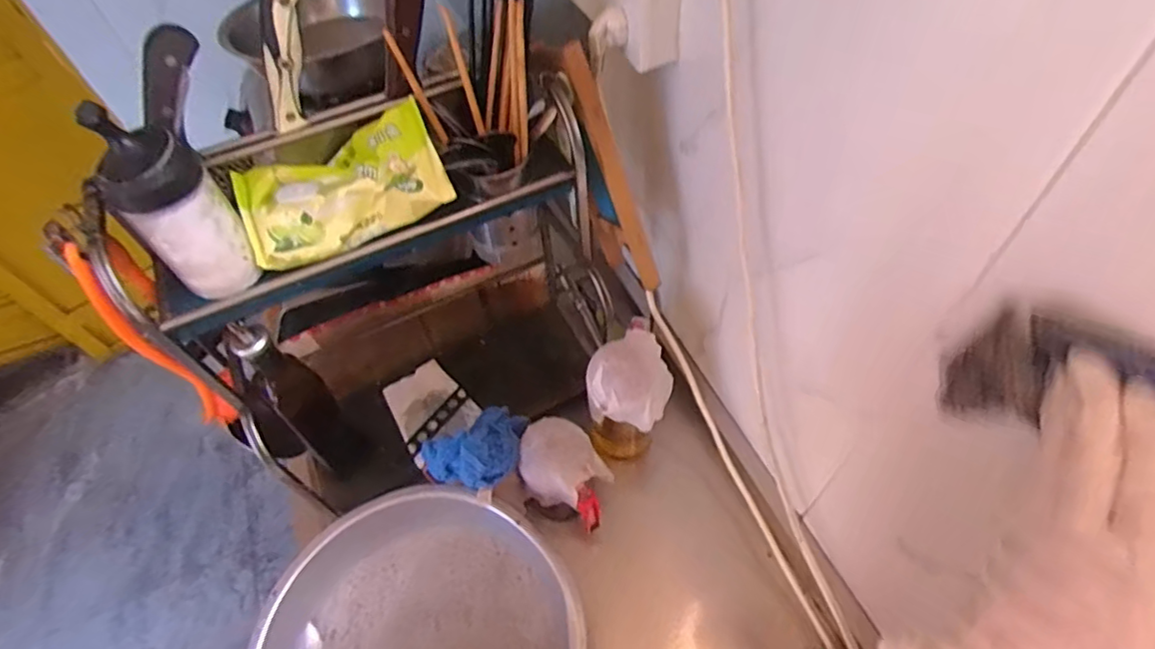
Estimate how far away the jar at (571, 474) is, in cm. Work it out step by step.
Endpoints: (531, 423), (593, 531)
Real span ≈ 14.9 cm
Apparent span = √((593 − 531)² + (531 − 423)²) = 125 px
Focal length ≈ 580 px
Depth = focal length × real span / apparent span = 580 × 14.9 / 125 = 69.1 cm
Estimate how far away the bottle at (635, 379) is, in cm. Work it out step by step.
Endpoints: (631, 318), (643, 453)
Real span ≈ 16.7 cm
Apparent span = √((643 − 631)² + (453 − 318)²) = 136 px
Depth = focal length × real span / apparent span = 580 × 16.7 / 136 = 71.2 cm
